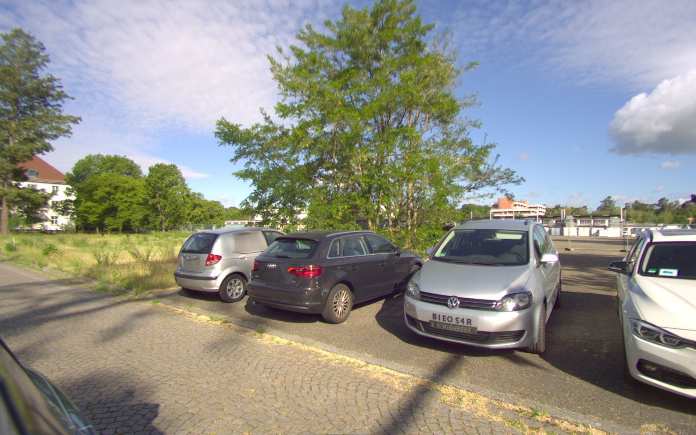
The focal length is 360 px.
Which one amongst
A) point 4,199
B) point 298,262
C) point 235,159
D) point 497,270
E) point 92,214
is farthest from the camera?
point 92,214

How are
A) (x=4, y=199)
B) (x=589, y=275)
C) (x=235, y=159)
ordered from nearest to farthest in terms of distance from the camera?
(x=589, y=275)
(x=235, y=159)
(x=4, y=199)

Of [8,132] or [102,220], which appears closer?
[8,132]

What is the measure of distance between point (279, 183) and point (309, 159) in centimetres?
272

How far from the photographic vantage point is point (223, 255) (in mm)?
7187

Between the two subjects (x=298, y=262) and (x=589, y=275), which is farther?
(x=589, y=275)

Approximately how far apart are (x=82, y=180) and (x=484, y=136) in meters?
87.1

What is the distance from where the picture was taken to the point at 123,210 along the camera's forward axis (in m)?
62.4

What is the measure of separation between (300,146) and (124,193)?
64.5m

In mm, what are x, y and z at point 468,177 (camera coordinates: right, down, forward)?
(5337, -1601, 15367)

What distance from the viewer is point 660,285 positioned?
3.57 metres

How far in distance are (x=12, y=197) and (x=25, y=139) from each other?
31.6 ft

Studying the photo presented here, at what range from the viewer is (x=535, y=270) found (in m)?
4.44

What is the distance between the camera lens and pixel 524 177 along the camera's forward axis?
14935 millimetres

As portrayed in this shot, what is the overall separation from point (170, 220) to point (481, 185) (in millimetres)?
50496

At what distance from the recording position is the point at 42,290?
8.75 m

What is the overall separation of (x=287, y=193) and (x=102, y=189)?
225 ft

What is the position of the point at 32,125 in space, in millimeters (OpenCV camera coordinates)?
(-43445, -12263, 50574)

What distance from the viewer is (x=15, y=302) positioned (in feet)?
23.3

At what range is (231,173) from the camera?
33.8 feet

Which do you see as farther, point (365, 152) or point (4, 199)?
point (4, 199)

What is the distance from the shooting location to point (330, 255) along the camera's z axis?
18.8ft

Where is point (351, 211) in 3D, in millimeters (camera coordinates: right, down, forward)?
(302, -159, 12522)
